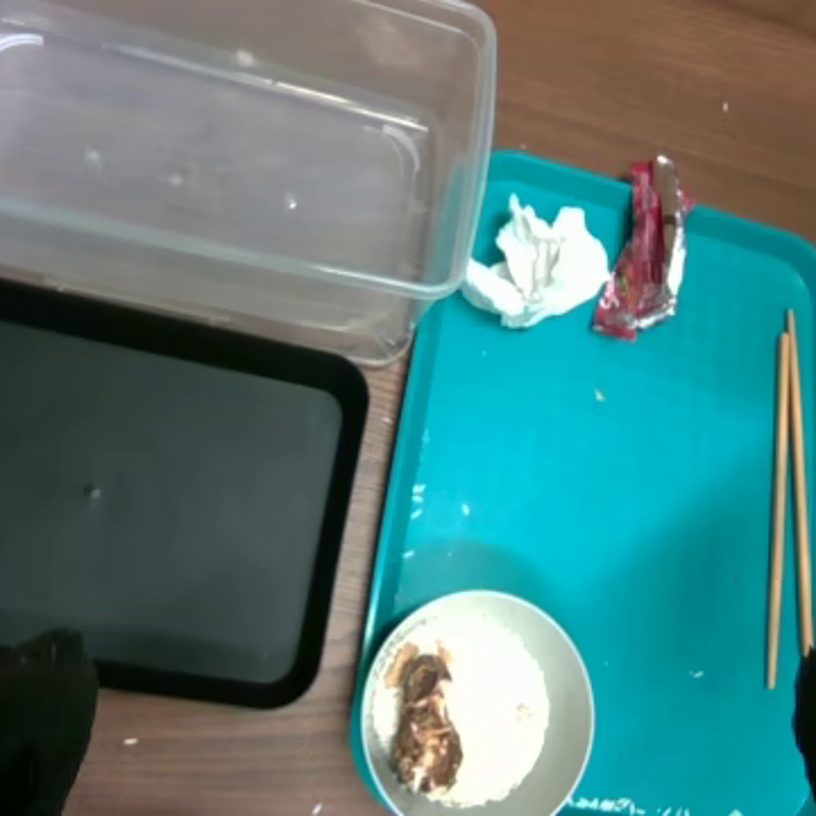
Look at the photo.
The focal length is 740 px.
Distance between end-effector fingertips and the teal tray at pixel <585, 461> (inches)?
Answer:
around 15.0 inches
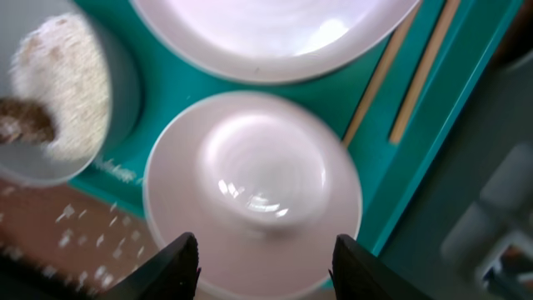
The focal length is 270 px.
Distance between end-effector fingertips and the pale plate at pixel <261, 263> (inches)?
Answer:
around 3.3 inches
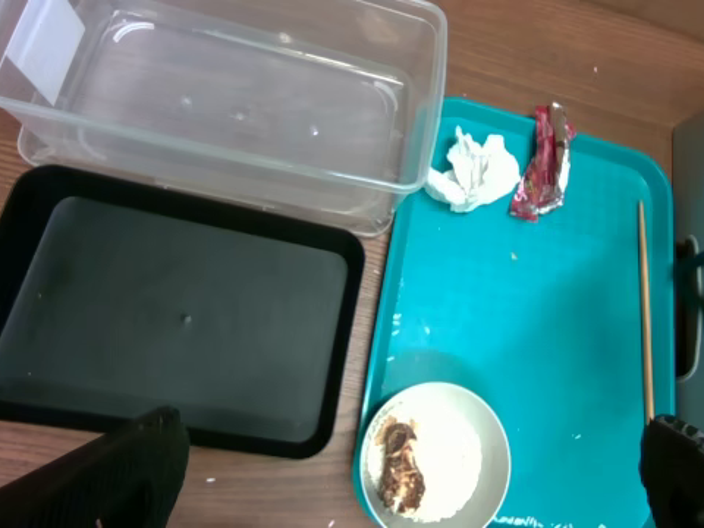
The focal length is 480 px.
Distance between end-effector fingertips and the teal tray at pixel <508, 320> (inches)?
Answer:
around 14.8 inches
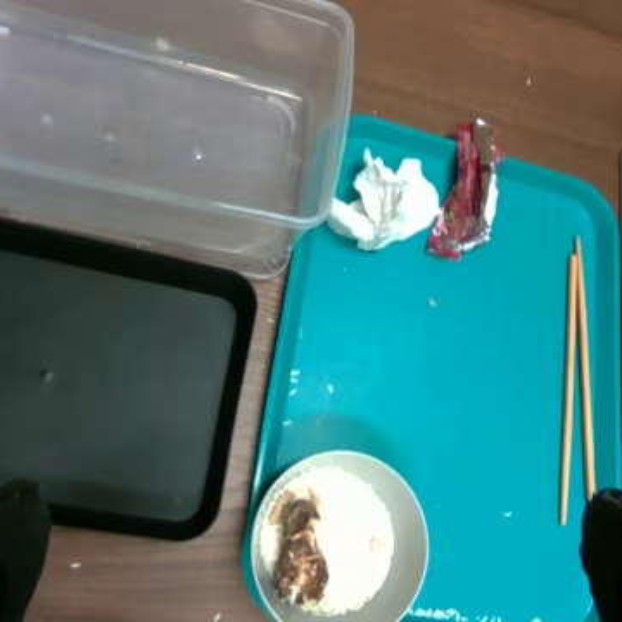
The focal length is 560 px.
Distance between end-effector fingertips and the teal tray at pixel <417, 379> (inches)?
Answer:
around 14.7 inches
